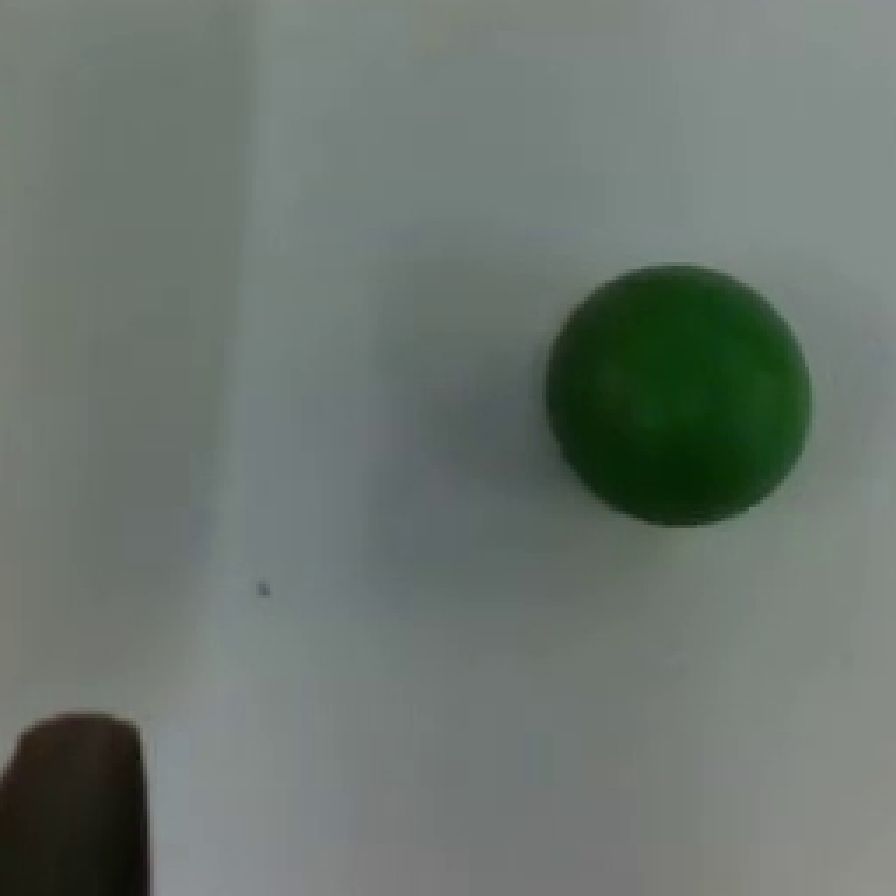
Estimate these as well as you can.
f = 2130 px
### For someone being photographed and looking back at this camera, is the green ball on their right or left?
left

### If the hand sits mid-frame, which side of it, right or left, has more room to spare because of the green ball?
left

